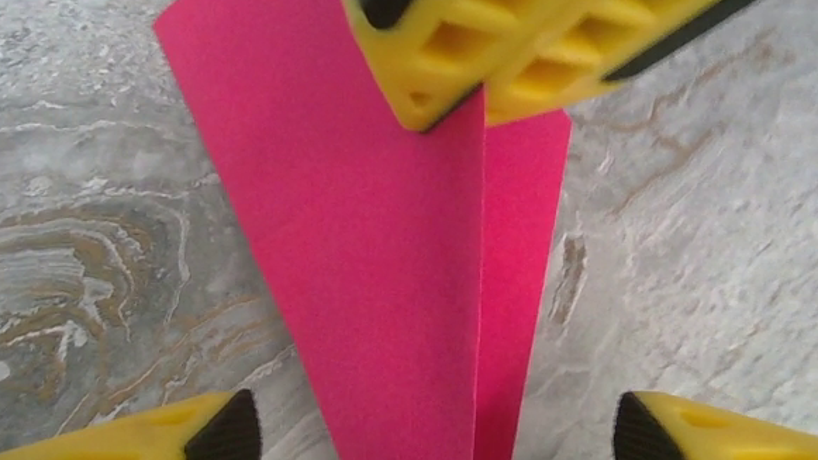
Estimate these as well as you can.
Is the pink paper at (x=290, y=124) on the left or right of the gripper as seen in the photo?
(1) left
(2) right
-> (1) left
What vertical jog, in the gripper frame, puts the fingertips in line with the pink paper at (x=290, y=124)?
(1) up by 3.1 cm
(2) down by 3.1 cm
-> (1) up by 3.1 cm
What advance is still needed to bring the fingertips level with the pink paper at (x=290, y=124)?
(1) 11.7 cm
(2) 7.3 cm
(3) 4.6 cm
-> (2) 7.3 cm
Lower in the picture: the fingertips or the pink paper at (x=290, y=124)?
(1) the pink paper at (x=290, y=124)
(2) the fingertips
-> (2) the fingertips
